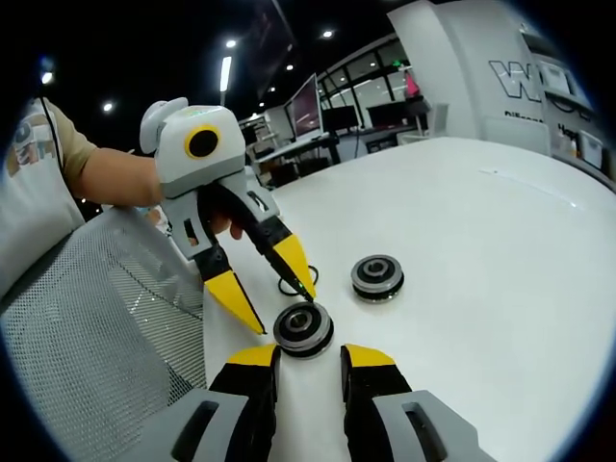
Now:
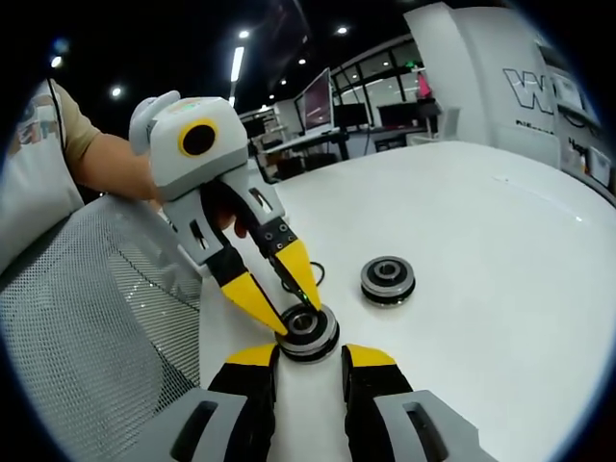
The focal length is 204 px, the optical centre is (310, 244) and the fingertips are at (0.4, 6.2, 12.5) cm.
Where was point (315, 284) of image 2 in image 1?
[312, 283]
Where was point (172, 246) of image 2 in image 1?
[173, 259]
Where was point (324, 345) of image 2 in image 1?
[319, 340]
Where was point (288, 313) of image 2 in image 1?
[285, 312]
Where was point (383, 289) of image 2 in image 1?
[373, 285]
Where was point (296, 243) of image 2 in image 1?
[293, 238]
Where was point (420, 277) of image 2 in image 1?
[409, 273]
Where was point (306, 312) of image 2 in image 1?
[302, 311]
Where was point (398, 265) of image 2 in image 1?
[386, 262]
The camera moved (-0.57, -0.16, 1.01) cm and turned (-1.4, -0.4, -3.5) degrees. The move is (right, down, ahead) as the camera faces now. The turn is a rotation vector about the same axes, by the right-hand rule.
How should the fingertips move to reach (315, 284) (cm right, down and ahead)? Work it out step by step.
Match in image 1: (312, 283)
Lens distortion: small
With the camera's turn undone = (312, 283) rotated by (1.4, 0.4, 3.5) degrees = (311, 278)
Parallax in y = 278 − 284 = -6 px, too small to triangulate
Depth by eye ≈ 13.1 cm
Right of the camera = (x − centre x) × depth / focal length = (315 − 310) × 13.1 / 204 = 0.3 cm
Down from the camera = (y − centre y) × depth / focal length = (284 − 244) × 13.1 / 204 = 2.6 cm
From the fingertips = (right, down, depth) − fingertips = (0.3, 2.6, 13.1) − (0.4, 6.2, 12.5) = (-0.1, -3.6, 0.6) cm
Is that point where the fingertips would close? no
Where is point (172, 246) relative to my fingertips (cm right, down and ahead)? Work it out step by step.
Match in image 1: (173, 259)
Lens distortion: too large to triangulate
Depth by eye ≈ 26.4 cm
Right of the camera ≈ -21.2 cm
Down from the camera ≈ 0.3 cm
From the fingertips = (right, down, depth) − fingertips = (-21.2, 0.3, 26.4) − (0.4, 6.2, 12.5) = (-21.6, -5.9, 13.9) cm
Is that point where the fingertips would close? no
